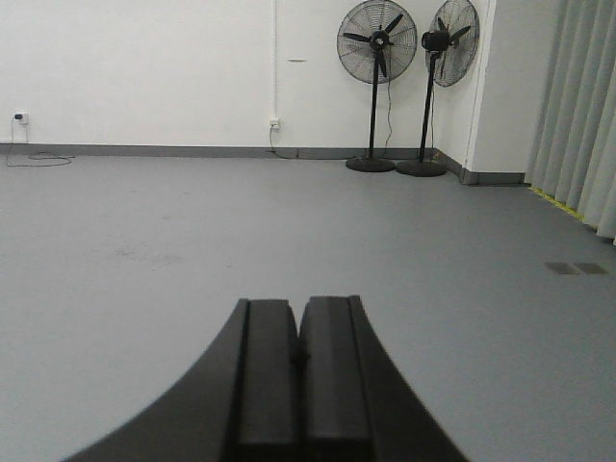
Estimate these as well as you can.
Camera-to-point (110, 423) range in meters? Reply in plain English.
=> 1.25 m.
If I'm looking through this camera, how far away is point (29, 264) in meters? Reply in plain English.
=> It's roughly 2.12 m from the lens.
distance from point (29, 264) to point (115, 162) in meters? Reply in plain English.
=> It's about 1.76 m.
Please tell me whether point (522, 274) or point (115, 162) is farther from the camera. Reply in plain English.
=> I'd go with point (115, 162).
I need to know: is point (569, 317) nearer the camera than point (106, 253) is?
=> yes
what depth is point (317, 86) at
(Unit: meters) Reply in plain English.
=> Maybe 3.72 m.
How far would I have to move to get from point (110, 423) to point (317, 86) in a straight line in meters? Reply in plain English.
=> ~2.98 m
